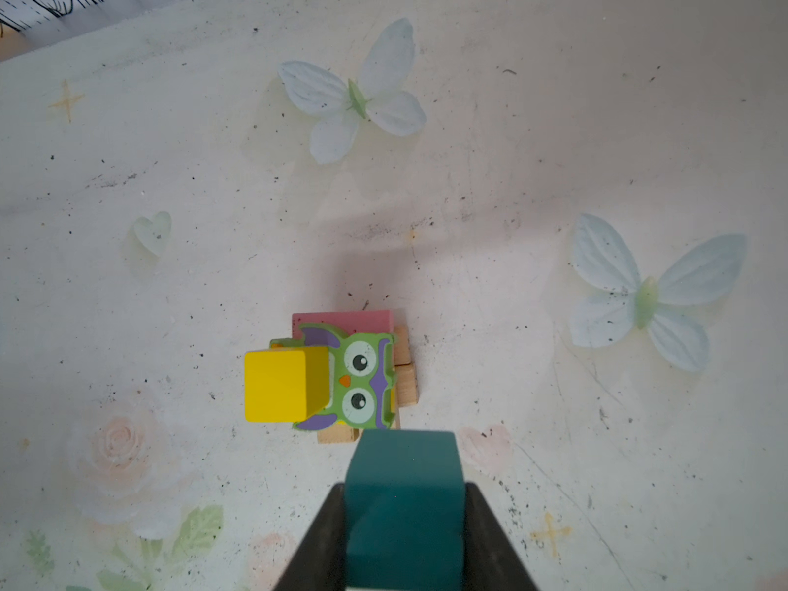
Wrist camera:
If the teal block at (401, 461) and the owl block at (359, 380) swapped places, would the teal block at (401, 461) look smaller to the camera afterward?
yes

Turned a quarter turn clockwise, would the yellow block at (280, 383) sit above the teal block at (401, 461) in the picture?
yes

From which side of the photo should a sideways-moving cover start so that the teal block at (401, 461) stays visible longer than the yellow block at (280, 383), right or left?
left

